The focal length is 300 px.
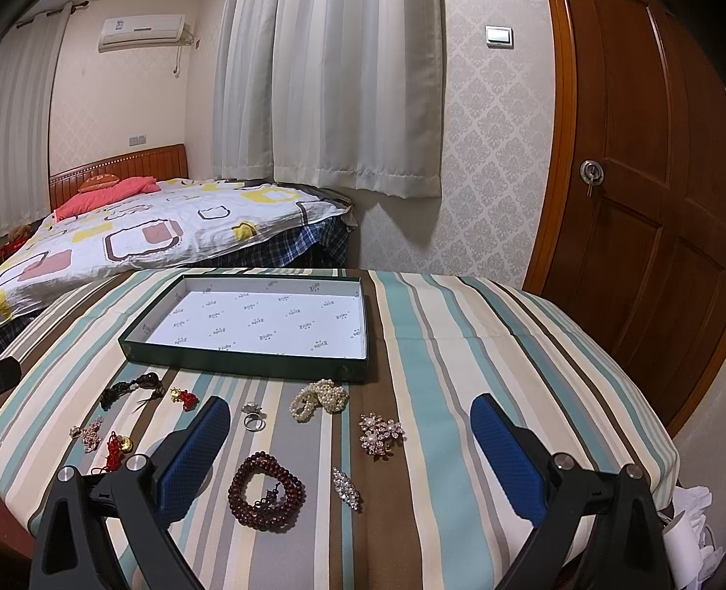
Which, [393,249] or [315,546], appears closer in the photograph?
[315,546]

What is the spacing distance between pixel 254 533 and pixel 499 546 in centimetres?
19.3

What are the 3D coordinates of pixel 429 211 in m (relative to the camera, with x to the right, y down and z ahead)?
(0.228, -0.288, 0.973)

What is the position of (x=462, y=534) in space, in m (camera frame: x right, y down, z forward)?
(0.082, 0.184, 0.165)

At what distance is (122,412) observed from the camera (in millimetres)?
229

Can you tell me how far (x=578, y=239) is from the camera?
0.685 metres

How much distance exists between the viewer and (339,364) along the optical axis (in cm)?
30.9

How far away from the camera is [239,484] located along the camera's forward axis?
18.9 cm

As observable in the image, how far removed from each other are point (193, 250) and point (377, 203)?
67.9 cm

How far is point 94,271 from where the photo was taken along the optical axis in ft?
1.763

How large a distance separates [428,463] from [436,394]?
0.096m

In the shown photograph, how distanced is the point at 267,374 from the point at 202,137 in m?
2.575

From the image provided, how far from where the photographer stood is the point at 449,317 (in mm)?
473

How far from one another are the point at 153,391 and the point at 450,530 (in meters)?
0.338

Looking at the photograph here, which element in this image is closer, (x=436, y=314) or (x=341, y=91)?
(x=436, y=314)

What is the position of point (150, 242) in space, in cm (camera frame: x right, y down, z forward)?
(-62.6, -17.0, 70.7)

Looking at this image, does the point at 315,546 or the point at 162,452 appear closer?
the point at 162,452

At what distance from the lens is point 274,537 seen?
6.17 inches

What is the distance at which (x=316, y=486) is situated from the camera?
0.670ft

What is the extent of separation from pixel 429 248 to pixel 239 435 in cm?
90.8

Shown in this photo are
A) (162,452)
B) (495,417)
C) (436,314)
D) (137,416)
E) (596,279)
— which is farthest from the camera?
(596,279)

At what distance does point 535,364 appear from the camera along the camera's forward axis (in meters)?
0.373

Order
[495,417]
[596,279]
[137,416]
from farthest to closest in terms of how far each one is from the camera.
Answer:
1. [596,279]
2. [137,416]
3. [495,417]
